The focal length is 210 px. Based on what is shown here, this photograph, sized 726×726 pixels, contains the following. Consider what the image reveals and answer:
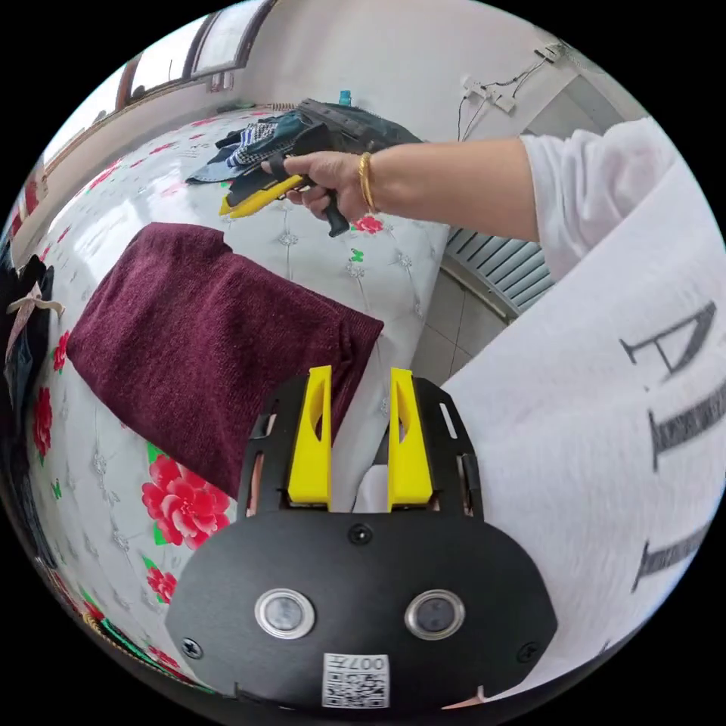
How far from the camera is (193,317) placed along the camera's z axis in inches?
8.41
